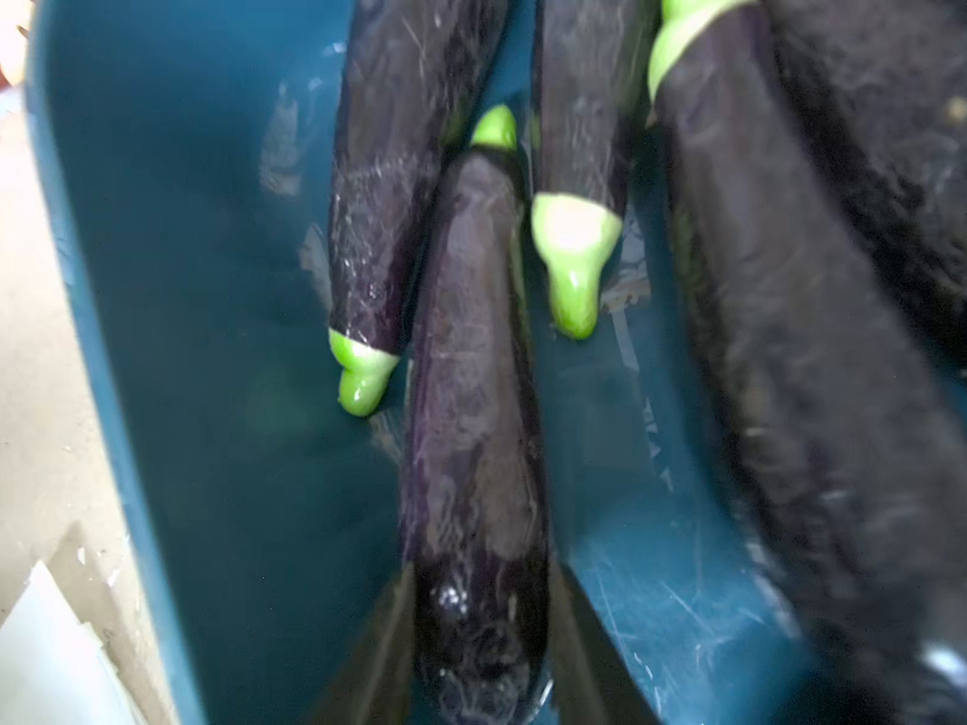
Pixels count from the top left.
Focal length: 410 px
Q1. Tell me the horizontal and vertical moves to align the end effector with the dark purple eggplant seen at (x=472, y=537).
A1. 1 millimeter left / 24 millimeters up.

